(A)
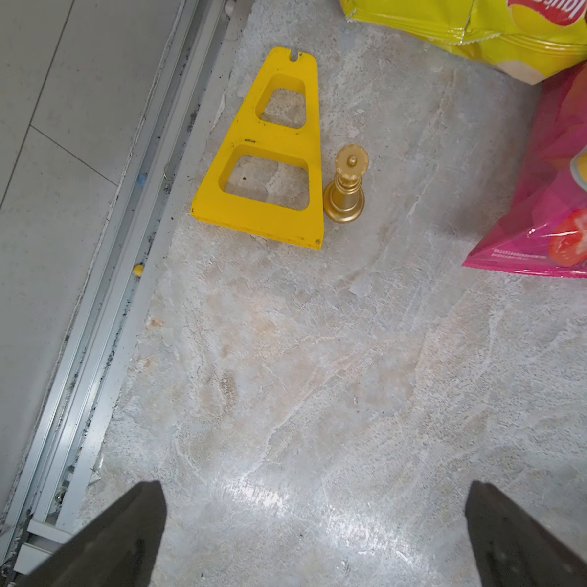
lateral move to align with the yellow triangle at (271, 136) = 0.033 m to the left
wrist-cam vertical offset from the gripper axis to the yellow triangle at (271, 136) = 0.083 m up
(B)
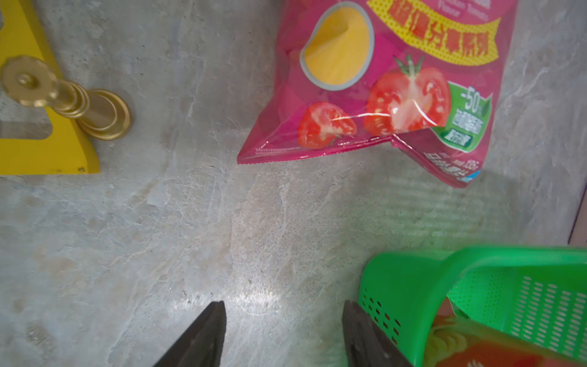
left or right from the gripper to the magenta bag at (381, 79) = right
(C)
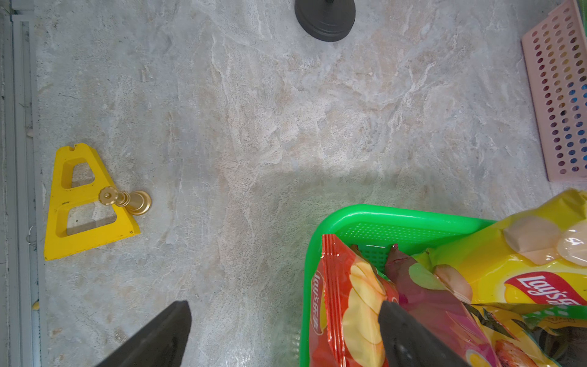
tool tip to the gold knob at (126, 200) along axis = 0.142 m
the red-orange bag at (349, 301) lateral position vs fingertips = 0.042 m to the right
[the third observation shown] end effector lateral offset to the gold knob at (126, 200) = 0.181 m to the left
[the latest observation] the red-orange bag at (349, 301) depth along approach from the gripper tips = 0.028 m
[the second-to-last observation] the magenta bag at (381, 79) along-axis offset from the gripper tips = 0.066 m
